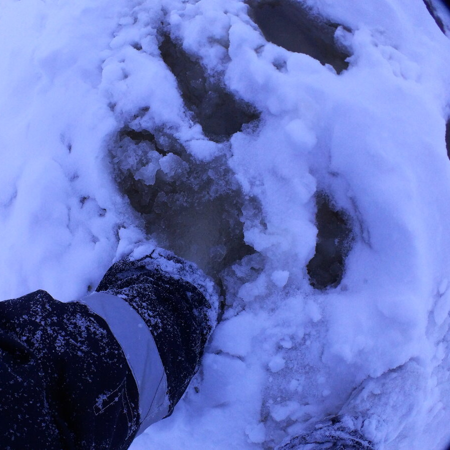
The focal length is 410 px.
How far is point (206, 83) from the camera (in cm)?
75.8
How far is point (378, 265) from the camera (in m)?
0.661
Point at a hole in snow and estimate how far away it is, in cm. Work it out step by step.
Location: (181, 198)
Opposite edges: (119, 132), (239, 258)
Span in the image = √((239 − 119)² + (258 − 132)²) = 174 px
Physical span ≈ 30.9 cm
Depth = focal length × physical span / span in the image = 410 × 30.9 / 174 = 72.8 cm
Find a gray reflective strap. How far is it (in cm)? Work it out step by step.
Location: (135, 353)
Opposite edges: (107, 293), (164, 416)
Span in the image = √((164 − 107)² + (416 − 293)²) = 136 px
Physical span ≈ 16.3 cm
Depth = focal length × physical span / span in the image = 410 × 16.3 / 136 = 49.1 cm
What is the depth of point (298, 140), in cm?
67.8
